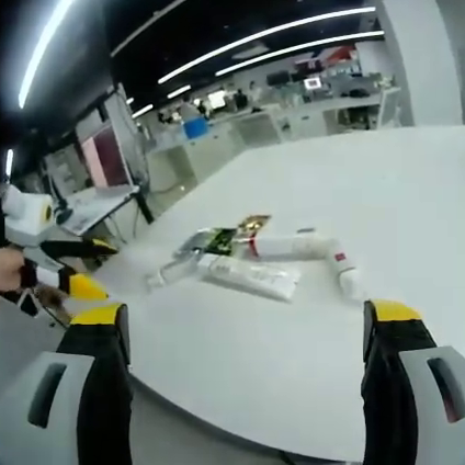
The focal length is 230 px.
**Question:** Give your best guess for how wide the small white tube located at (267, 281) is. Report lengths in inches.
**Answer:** 1.8 inches.

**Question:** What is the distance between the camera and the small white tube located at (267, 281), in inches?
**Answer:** 13.7 inches.

